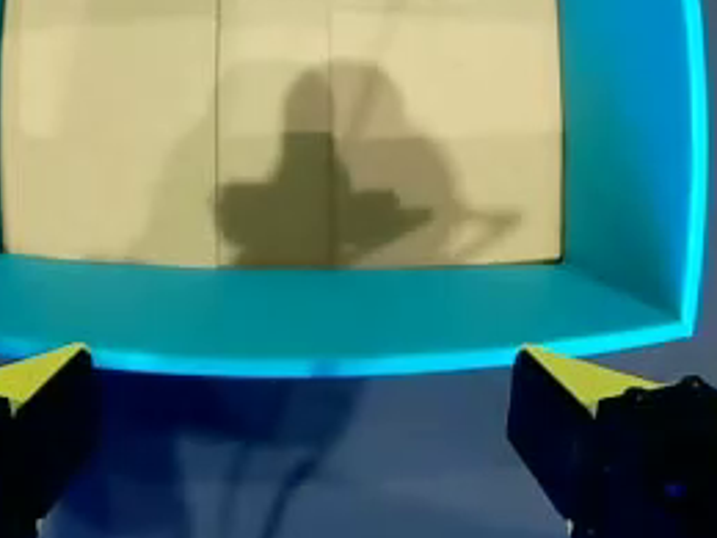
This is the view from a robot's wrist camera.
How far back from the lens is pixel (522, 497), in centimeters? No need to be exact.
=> 41 centimeters
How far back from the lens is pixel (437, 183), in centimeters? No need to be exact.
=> 34 centimeters
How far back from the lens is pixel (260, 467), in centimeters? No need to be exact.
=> 38 centimeters
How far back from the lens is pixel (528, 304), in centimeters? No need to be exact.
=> 27 centimeters
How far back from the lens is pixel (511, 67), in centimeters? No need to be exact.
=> 33 centimeters
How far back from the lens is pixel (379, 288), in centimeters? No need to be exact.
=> 31 centimeters
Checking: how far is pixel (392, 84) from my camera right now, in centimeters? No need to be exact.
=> 33 centimeters
